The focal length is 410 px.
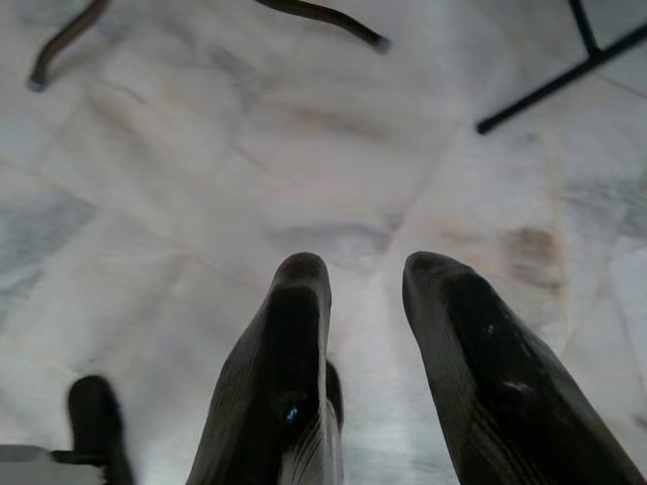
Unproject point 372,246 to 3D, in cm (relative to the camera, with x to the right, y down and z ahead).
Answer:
(8.0, 1.3, 67.0)

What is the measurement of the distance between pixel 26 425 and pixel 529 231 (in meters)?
0.844

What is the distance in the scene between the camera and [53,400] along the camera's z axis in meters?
0.622

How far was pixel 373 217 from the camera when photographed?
0.688 meters

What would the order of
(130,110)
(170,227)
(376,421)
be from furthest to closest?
(130,110) > (170,227) > (376,421)

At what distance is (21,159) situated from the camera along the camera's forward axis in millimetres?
751

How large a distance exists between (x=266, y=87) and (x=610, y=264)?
68.2cm

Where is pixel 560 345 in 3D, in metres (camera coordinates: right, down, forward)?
(0.374, 0.168, 0.644)

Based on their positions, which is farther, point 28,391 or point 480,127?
point 480,127

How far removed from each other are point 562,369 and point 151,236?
0.694 meters

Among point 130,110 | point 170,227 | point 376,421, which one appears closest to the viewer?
point 376,421

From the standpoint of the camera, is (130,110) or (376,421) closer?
(376,421)

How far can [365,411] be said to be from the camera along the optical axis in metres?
0.606

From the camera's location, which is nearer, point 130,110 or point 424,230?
point 424,230

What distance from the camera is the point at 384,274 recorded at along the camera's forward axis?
0.655m

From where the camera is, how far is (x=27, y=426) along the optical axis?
0.615 m

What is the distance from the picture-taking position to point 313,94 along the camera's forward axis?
785 millimetres

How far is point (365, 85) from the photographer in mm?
794

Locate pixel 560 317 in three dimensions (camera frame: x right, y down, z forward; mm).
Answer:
(379, 127, 653)

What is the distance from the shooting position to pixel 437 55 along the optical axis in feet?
2.670

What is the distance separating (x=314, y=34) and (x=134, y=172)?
1.434 ft

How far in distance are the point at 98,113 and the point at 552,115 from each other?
869mm

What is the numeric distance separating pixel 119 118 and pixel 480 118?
686mm
